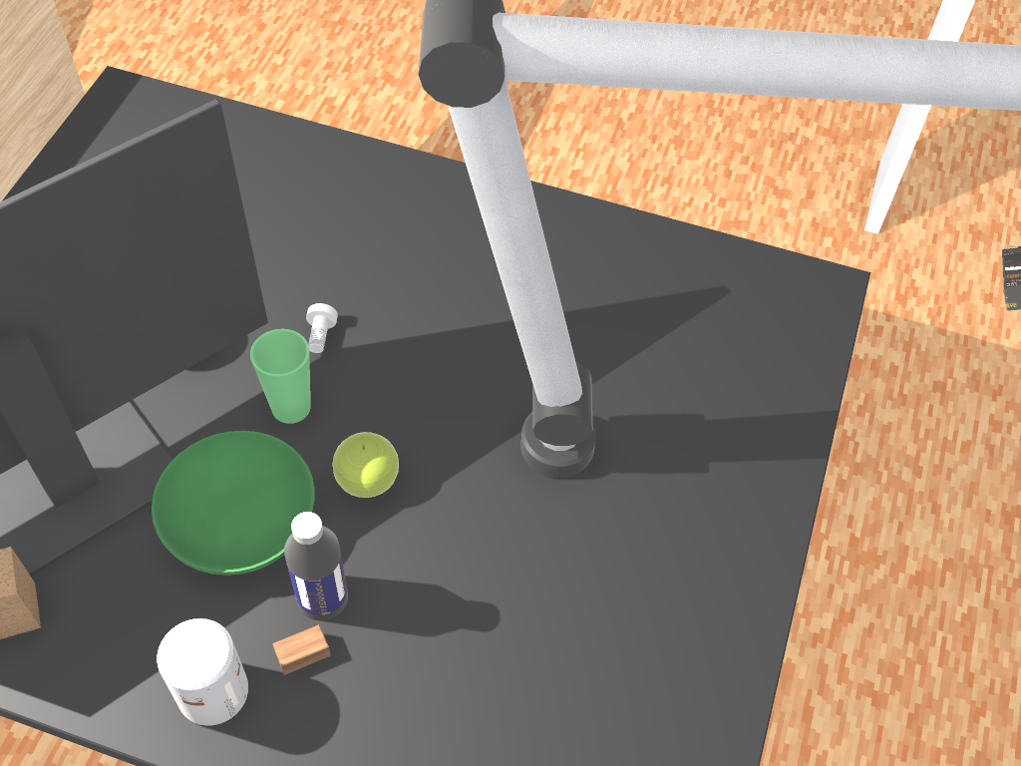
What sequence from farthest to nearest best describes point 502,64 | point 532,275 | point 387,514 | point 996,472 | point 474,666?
point 996,472 > point 387,514 > point 474,666 > point 532,275 > point 502,64

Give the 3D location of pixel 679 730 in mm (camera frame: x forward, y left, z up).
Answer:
(1296, -177, -363)

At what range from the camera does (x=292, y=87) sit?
313.7 centimetres

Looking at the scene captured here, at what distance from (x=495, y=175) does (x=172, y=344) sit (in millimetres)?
503

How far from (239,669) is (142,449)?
1.096 feet

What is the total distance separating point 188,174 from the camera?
122.3cm

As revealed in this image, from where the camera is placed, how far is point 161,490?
138.7cm

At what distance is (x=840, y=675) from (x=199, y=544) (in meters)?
1.37

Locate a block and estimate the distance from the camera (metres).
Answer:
(301,649), 1.305 metres

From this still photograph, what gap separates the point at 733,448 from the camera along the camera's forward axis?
1493 mm

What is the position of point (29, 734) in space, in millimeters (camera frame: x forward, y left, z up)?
(2191, 850, -621)

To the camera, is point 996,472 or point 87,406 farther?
point 996,472

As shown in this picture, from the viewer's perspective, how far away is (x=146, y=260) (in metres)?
1.27

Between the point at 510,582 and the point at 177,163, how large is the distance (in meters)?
0.57

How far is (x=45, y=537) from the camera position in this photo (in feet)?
4.55

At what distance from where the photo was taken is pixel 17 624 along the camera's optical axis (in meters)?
1.31

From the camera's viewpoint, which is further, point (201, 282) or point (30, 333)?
point (201, 282)

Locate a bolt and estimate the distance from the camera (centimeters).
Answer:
[320,324], 154.3 centimeters

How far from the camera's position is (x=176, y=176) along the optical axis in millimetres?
1214
